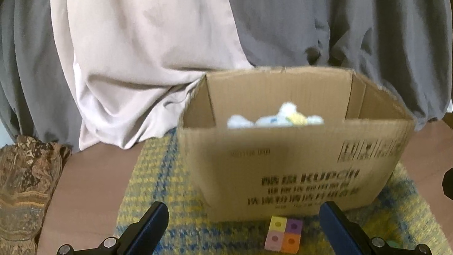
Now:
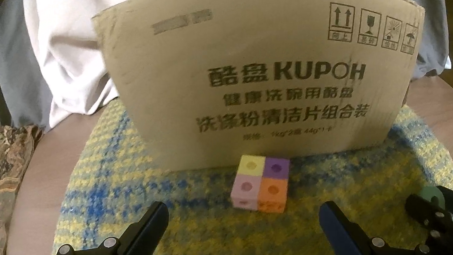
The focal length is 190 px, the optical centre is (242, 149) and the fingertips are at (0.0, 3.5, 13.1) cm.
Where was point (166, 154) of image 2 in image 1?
[219, 213]
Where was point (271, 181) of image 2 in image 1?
[290, 235]
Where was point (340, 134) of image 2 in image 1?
[339, 203]
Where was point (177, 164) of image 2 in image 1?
[225, 218]
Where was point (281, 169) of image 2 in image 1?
[297, 227]
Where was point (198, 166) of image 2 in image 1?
[239, 219]
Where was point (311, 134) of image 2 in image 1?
[318, 205]
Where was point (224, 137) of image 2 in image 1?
[263, 207]
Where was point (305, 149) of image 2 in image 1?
[313, 211]
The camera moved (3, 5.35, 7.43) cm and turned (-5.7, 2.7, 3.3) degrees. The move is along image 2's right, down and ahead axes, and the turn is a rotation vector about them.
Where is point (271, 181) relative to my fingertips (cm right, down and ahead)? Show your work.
In image 1: (290, 235)
Lens distortion: too large to triangulate
Depth ≈ 13.7 cm
Right of the camera = (x - centre x) × depth / focal length = (271 - 242) × 13.7 / 190 = 2.1 cm
Down from the camera = (y - centre y) × depth / focal length = (181 - 149) × 13.7 / 190 = 2.3 cm
From the fingertips = (right, down, depth) - fingertips = (2.1, 2.3, 13.7) - (0.0, 3.5, 13.1) = (2.1, -1.2, 0.6) cm
If I closed now, would that point be between the fingertips? maybe
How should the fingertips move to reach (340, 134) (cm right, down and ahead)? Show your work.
In image 1: (339, 203)
Lens distortion: too large to triangulate
Depth ≈ 14.7 cm
Right of the camera ≈ 8.4 cm
Down from the camera ≈ -1.3 cm
From the fingertips = (right, down, depth) - fingertips = (8.4, -1.3, 14.7) - (0.0, 3.5, 13.1) = (8.4, -4.8, 1.6) cm
If I closed now, would that point be between the fingertips? no
